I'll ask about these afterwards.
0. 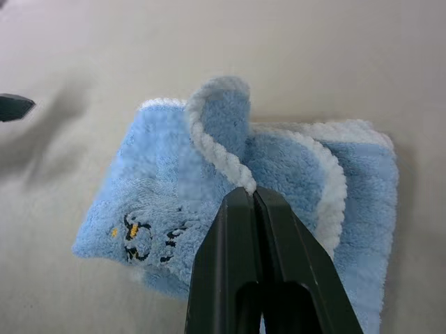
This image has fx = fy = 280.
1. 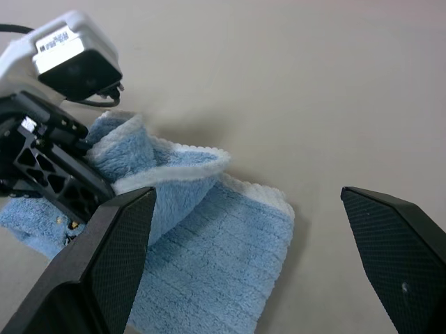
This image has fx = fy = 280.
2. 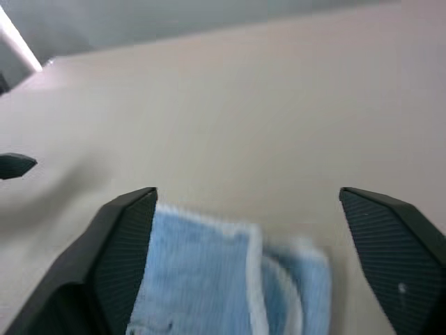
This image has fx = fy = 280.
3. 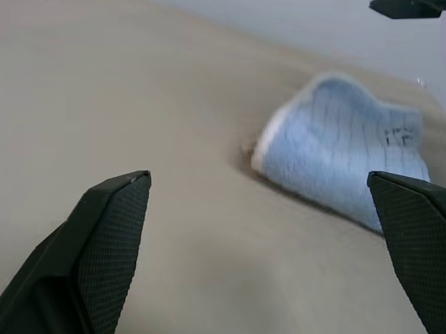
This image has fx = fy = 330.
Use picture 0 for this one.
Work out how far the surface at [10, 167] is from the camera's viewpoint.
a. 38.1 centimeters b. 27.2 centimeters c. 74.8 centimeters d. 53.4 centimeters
b. 27.2 centimeters
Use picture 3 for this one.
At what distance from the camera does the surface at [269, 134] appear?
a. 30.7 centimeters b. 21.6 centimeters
b. 21.6 centimeters
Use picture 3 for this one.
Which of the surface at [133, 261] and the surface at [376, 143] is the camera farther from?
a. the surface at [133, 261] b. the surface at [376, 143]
b. the surface at [376, 143]
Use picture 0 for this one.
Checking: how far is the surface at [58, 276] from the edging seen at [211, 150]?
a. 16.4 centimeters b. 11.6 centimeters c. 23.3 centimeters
a. 16.4 centimeters
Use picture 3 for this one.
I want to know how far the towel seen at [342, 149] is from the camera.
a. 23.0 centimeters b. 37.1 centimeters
a. 23.0 centimeters
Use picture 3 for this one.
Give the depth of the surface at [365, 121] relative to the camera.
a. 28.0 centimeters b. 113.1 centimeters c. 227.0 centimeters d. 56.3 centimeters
a. 28.0 centimeters
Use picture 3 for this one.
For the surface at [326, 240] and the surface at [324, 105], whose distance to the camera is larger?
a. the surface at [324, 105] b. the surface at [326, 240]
a. the surface at [324, 105]
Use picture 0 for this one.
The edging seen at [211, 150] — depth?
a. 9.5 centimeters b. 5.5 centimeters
a. 9.5 centimeters
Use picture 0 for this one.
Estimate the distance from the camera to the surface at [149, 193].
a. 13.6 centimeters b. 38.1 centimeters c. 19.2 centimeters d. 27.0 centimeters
a. 13.6 centimeters
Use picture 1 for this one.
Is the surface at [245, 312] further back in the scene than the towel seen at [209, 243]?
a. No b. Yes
a. No
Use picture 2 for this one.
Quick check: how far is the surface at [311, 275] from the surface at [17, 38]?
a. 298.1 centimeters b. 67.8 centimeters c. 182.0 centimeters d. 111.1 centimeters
d. 111.1 centimeters
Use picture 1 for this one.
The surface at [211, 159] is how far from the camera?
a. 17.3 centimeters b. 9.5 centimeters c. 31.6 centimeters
a. 17.3 centimeters
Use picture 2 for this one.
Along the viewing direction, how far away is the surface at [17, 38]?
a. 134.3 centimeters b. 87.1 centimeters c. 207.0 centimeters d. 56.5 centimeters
b. 87.1 centimeters
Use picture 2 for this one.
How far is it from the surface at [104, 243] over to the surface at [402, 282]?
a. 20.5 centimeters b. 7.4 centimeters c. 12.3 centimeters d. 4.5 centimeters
b. 7.4 centimeters
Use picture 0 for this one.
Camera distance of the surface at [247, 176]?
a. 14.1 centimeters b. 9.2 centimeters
b. 9.2 centimeters
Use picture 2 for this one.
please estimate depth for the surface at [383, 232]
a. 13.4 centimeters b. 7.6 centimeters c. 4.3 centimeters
b. 7.6 centimeters
